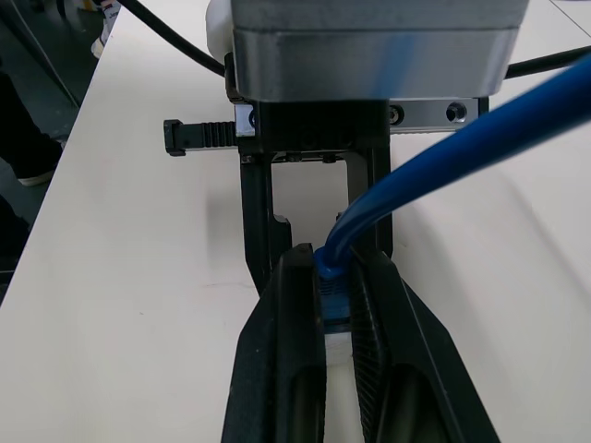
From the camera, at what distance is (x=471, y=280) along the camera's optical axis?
15.9 cm

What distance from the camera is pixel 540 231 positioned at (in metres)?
0.177

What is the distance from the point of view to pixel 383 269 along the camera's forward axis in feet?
0.251

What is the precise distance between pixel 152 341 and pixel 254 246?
0.204 ft

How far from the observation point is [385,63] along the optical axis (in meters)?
0.066

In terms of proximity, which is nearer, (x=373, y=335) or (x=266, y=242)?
(x=373, y=335)

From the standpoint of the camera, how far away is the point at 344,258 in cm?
8.3

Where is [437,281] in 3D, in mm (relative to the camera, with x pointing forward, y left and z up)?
(158, -63, -25)

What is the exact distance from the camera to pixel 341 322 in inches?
3.75

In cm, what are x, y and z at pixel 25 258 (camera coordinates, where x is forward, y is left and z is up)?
(15.6, 11.6, -1.5)

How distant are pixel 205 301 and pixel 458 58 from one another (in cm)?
12.3

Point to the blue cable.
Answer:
(434,149)

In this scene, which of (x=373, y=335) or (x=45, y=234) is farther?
(x=45, y=234)

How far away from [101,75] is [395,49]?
22.2 cm

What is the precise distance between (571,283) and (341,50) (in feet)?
0.534

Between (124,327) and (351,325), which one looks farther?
(124,327)

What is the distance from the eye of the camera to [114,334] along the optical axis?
0.457 feet

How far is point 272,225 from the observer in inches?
4.47
